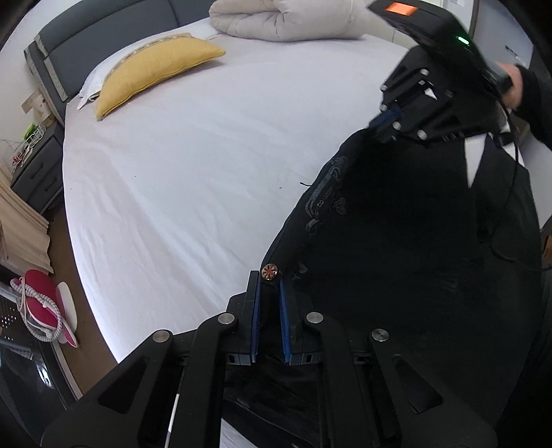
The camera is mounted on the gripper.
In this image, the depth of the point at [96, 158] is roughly 14.1 in.
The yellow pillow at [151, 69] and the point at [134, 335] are 25.7 in apart.
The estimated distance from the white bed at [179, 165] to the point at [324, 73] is 18.4 in.
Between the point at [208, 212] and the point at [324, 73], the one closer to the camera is the point at [208, 212].
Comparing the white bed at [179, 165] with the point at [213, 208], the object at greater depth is the white bed at [179, 165].
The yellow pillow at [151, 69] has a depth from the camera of 16.6 in.
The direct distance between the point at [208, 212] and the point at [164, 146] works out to 7.5 in.
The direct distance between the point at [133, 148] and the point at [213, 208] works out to 10.2 in.
